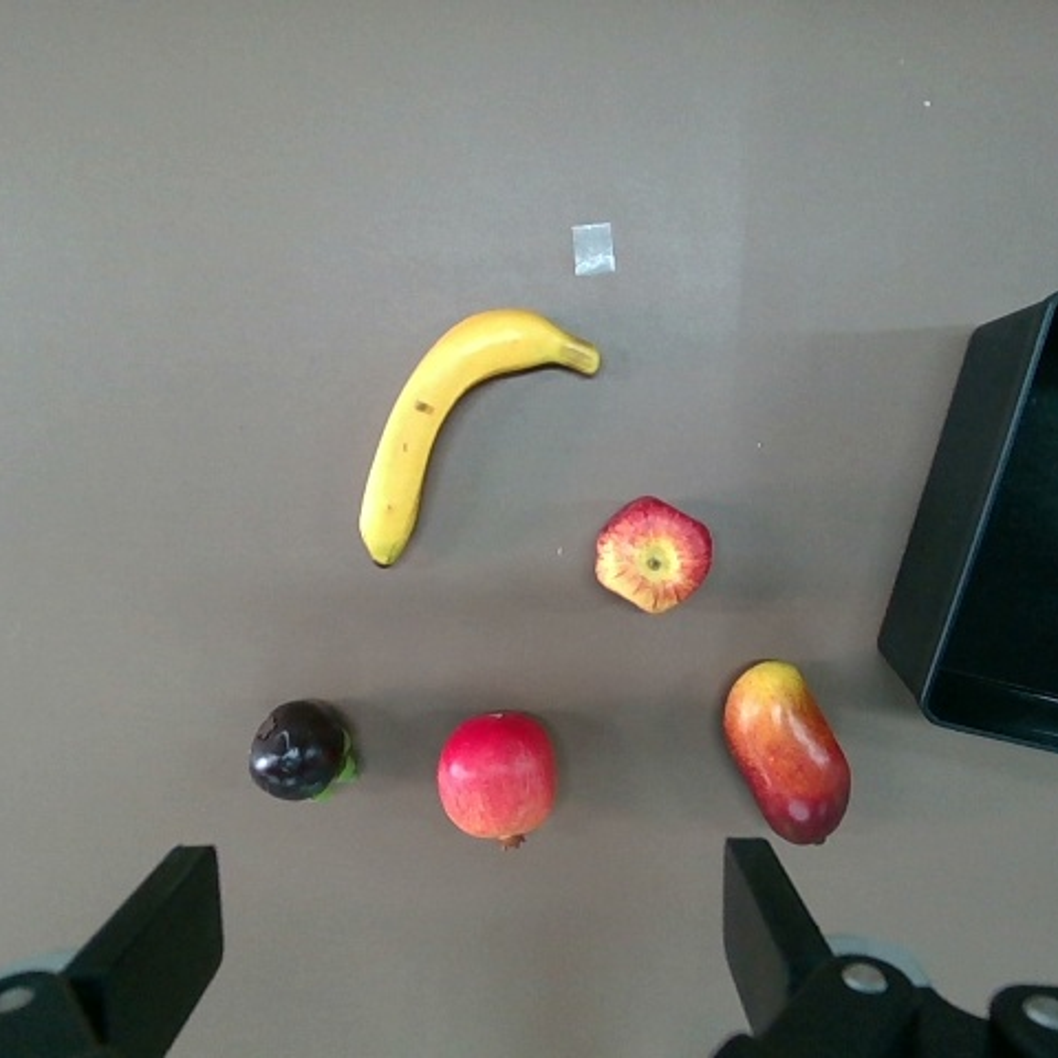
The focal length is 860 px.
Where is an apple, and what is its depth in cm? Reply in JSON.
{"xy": [653, 554], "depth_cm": 49.2}
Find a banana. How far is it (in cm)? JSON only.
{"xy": [435, 415], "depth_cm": 51.2}
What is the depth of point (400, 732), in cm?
58.1
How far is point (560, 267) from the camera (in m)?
0.529
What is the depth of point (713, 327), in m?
0.532
